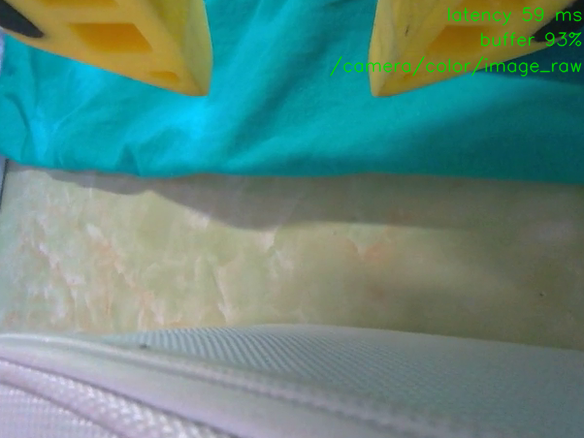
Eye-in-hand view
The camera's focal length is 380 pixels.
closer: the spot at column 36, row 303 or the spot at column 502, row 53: the spot at column 502, row 53
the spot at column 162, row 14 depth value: 6 cm
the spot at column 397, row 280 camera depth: 12 cm
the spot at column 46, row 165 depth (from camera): 29 cm
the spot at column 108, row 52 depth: 7 cm
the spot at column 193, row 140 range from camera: 16 cm
